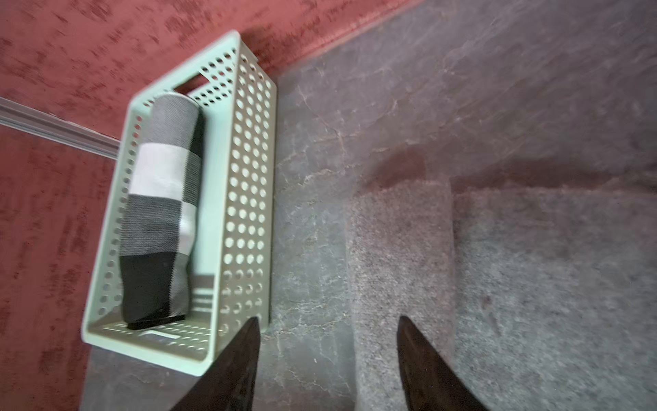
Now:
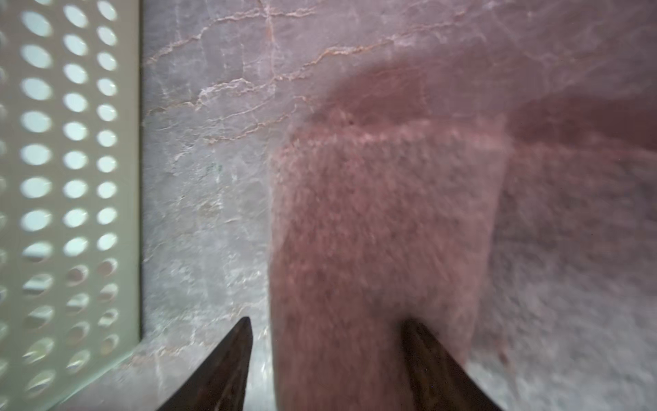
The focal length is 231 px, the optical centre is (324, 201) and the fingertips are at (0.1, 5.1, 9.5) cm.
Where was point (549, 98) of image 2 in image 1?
[500, 162]
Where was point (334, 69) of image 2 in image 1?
[376, 159]
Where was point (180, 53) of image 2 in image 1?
[294, 159]
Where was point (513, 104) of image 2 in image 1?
[479, 167]
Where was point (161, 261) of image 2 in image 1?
[282, 273]
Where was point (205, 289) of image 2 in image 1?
[307, 289]
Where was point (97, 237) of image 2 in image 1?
[257, 256]
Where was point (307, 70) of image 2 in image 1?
[361, 161]
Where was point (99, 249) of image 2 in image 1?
[256, 263]
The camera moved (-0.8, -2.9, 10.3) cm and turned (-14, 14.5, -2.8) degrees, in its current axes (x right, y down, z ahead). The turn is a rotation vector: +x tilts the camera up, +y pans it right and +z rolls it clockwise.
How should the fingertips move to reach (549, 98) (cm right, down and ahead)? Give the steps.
Match in image 1: (500, 162)
Lens distortion: small
With the camera's turn undone = (500, 162) rotated by (14, -14.5, 2.8) degrees = (431, 117)
Disparity in x = 431 - 549 = -118 px
Pixels from centre = 431 - 324 = 107 px
Depth = (focal length * move right - pixels from centre * move ahead) / disparity = (231 * (-0.8) - 107 * 10.3) / (-118) = (-184.8 - 1102.1) / (-118) = -1286.9 / (-118) = 10.9 cm
Right of the camera ~ 10.7 cm
Down from the camera ~ -4.5 cm
From the fingertips = (right, down, depth) - fingertips = (10.7, -4.5, 10.9) - (0.1, 5.1, 9.5) = (10.6, -9.6, 1.4) cm
Would closing now pinch that exact spot? no
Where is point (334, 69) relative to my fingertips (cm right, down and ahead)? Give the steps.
Match in image 1: (376, 159)
Lens distortion: small, but non-square pixels can throw off triangulation
Depth ~ 13.2 cm
Right of the camera ~ 0.6 cm
Down from the camera ~ -7.0 cm
From the fingertips = (right, down, depth) - fingertips = (0.6, -7.0, 13.2) - (0.1, 5.1, 9.5) = (0.5, -12.1, 3.7) cm
Would closing now pinch that exact spot? no
